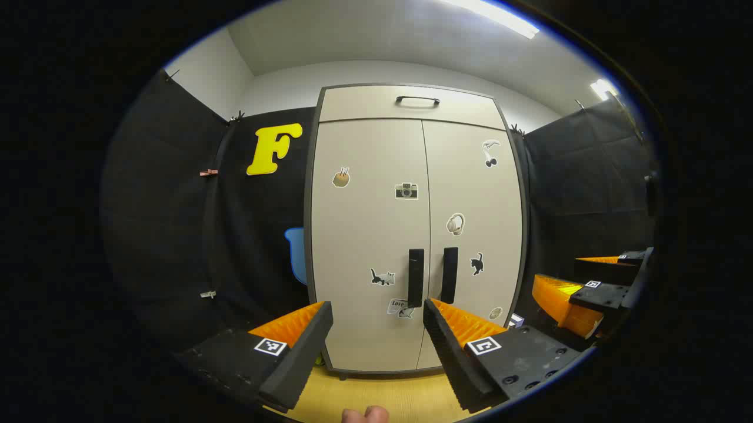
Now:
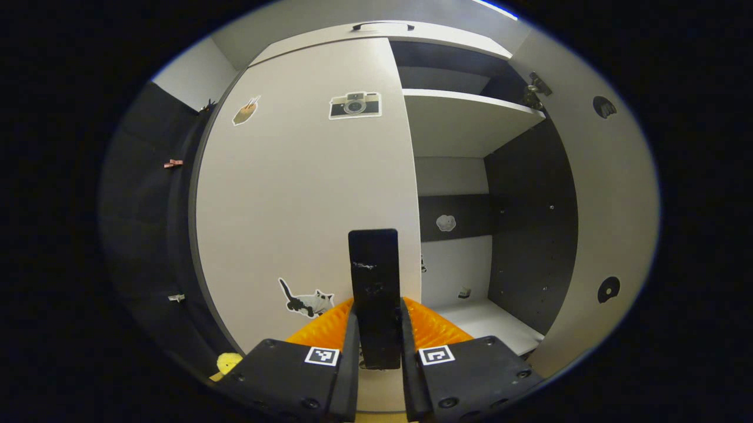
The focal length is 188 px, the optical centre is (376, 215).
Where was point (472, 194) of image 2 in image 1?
hidden
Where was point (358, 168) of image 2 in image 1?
[407, 224]
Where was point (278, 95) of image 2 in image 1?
[362, 173]
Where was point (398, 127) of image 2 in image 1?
[424, 205]
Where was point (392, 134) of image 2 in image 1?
[421, 209]
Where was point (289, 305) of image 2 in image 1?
[371, 280]
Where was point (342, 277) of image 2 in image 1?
[398, 265]
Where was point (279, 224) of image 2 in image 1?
[372, 244]
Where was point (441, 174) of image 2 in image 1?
hidden
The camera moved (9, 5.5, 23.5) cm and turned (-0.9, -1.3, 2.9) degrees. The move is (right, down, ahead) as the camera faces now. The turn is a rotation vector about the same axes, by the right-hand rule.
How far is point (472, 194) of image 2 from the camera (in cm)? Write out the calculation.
Same point in image 1: hidden, so can't triangulate
Estimated depth ≈ 43.9 cm
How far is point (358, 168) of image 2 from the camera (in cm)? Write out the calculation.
Same point in image 1: (407, 224)
Lens distortion: small
Corrected for the turn = (407, 224) rotated by (0.9, 1.3, -2.9) degrees = (412, 219)
Parallax in x = 412 − 358 = 54 px
Pixels from centre = 412 − 376 = 36 px
Depth = (focal length × move right − pixels from centre × move ahead) ÷ parallax = (188 × 9 − 36 × 23.5) ÷ 54 = (1692 − 846) ÷ 54 = 846 ÷ 54 = 15.7 cm
